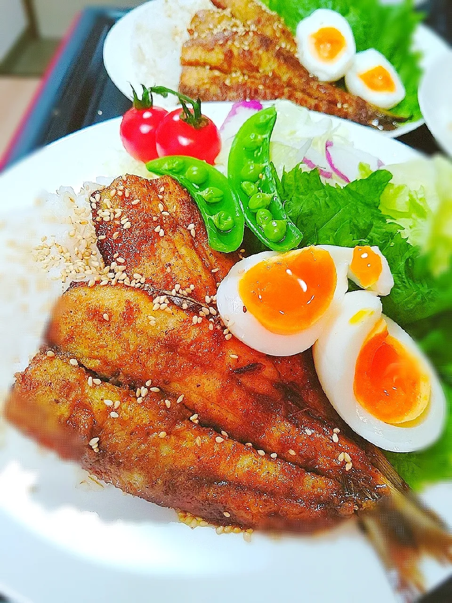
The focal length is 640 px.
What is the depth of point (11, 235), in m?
0.24
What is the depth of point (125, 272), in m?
0.23
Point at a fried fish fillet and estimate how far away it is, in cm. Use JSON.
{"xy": [204, 378], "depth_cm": 21.3}
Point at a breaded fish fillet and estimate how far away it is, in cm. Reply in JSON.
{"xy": [165, 452], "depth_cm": 21.0}
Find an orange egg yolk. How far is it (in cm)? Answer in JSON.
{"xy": [389, 378], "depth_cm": 19.5}
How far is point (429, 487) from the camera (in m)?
0.20
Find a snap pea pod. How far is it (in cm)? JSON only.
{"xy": [260, 184], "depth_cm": 24.9}
